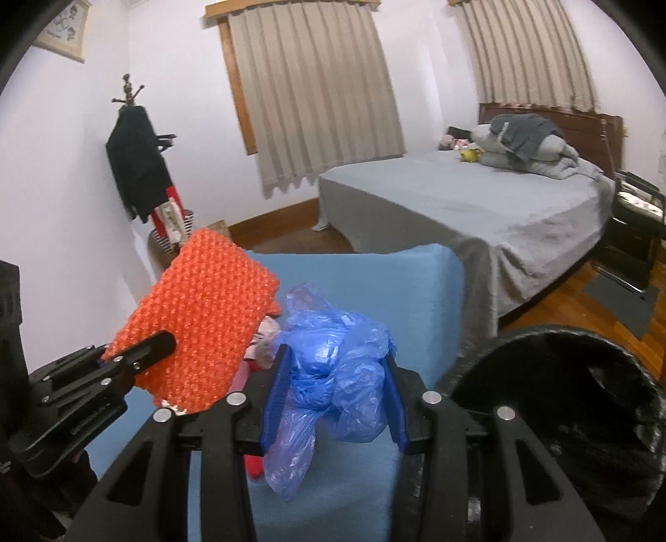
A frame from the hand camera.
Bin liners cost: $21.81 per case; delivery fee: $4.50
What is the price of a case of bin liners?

$21.81

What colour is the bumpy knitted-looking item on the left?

Orange

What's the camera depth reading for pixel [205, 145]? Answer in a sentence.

Relative to the camera, pixel [205, 145] sits at a depth of 196.7 cm.

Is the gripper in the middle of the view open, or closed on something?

Closed on something

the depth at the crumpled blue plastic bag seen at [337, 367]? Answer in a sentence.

Looking through the camera, the crumpled blue plastic bag seen at [337, 367] is about 10.3 cm away.

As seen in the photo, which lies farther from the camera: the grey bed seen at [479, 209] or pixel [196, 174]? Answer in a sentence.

In terms of distance to the camera, between the grey bed seen at [479, 209] and pixel [196, 174] the larger belongs to pixel [196, 174].

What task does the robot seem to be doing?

Putting rubbish in a bin

